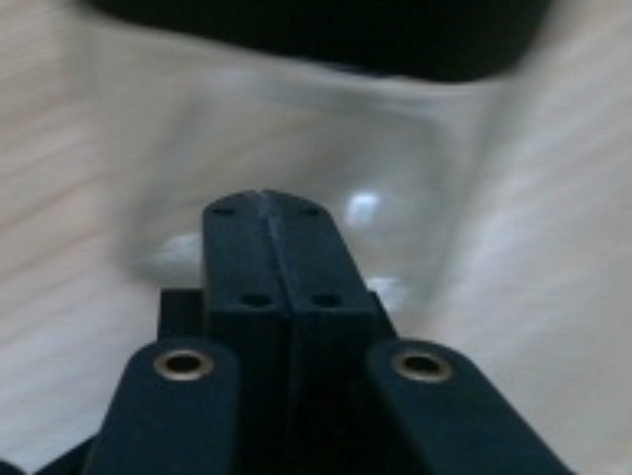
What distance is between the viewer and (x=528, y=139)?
18.4 cm

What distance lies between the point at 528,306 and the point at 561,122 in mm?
57

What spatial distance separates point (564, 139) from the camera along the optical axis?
185mm

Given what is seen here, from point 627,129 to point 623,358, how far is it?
0.07 m

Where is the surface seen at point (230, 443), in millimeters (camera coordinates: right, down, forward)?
(-8, 18, 61)

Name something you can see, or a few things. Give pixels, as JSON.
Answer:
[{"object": "jar", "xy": [316, 116]}]

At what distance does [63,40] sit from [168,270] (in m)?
0.09

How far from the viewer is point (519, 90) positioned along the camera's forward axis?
0.20 metres

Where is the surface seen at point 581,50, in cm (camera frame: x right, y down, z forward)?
(7.1, -5.1, 20.7)

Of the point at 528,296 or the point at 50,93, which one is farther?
the point at 50,93

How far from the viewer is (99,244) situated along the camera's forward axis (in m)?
0.15

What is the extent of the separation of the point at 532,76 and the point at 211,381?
0.512 feet

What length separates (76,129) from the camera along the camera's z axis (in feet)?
0.56

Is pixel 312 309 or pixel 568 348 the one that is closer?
pixel 312 309

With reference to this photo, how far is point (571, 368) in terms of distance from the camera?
0.15m

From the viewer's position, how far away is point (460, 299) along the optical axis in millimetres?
153

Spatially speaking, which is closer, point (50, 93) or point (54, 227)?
point (54, 227)

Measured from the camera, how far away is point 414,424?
6.6cm
